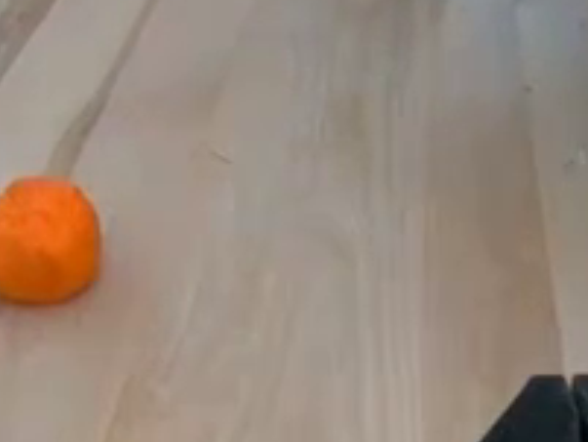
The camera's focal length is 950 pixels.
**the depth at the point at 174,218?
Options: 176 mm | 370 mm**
370 mm

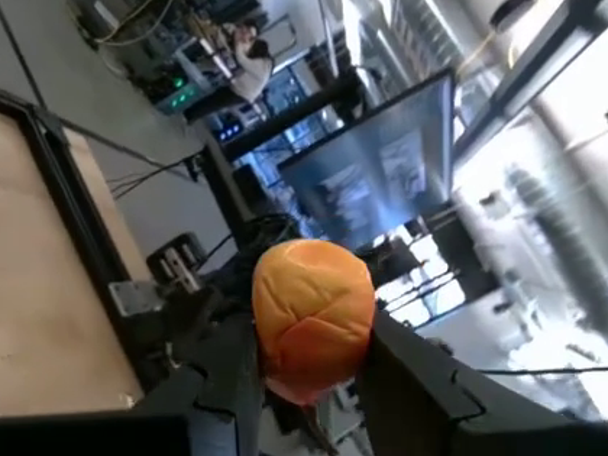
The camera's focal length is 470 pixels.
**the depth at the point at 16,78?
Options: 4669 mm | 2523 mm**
2523 mm

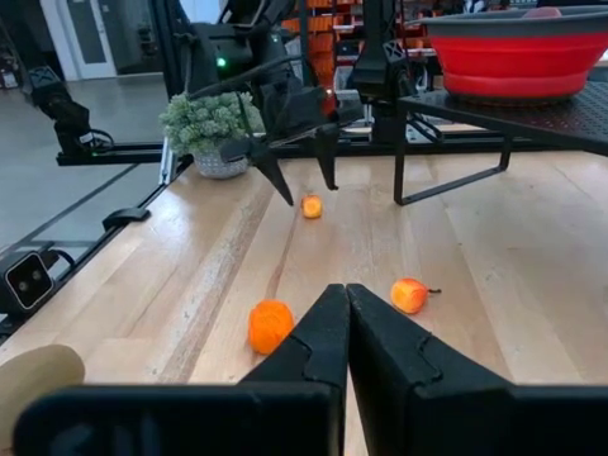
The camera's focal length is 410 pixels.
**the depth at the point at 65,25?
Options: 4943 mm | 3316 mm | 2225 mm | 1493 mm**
4943 mm

